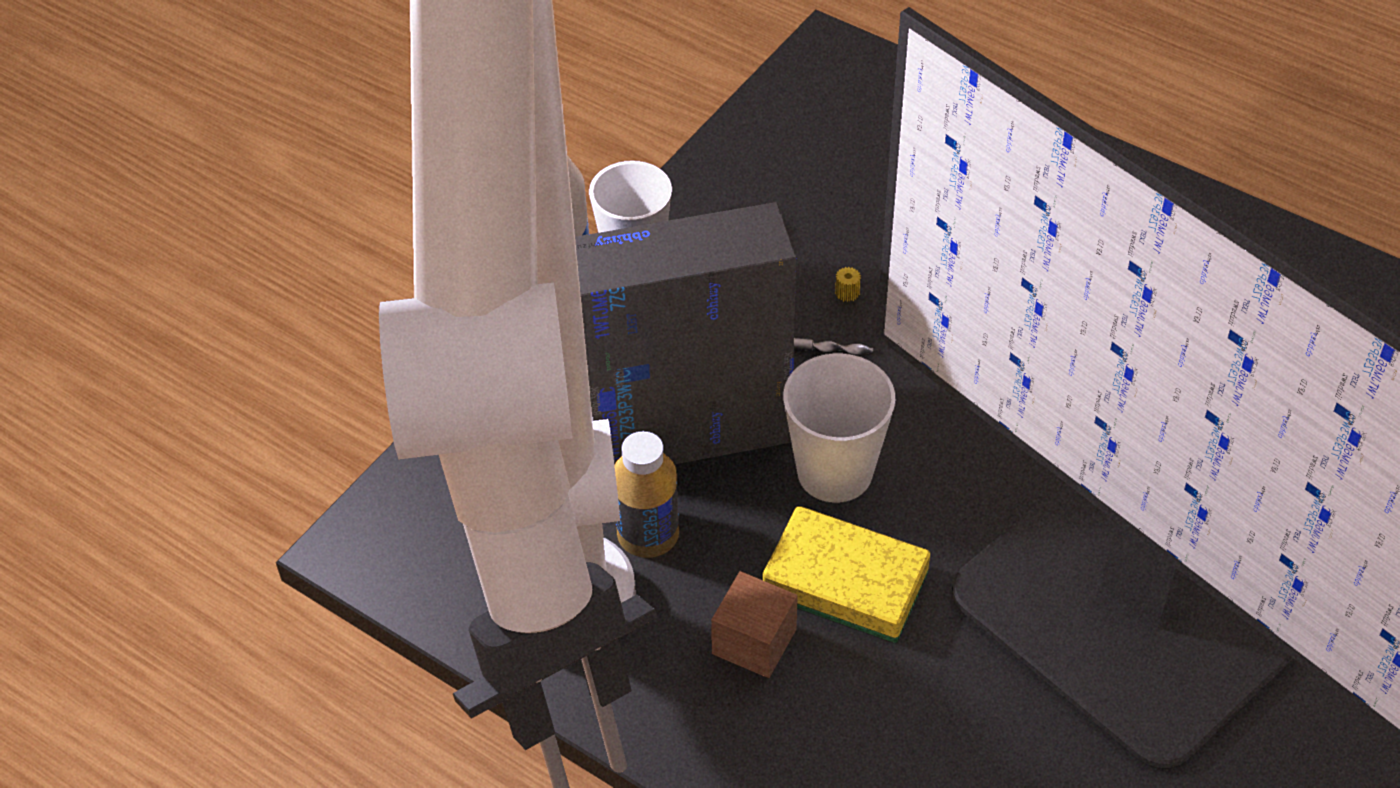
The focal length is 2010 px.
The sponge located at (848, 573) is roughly 0.08 metres across.
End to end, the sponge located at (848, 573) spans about 0.11 metres.
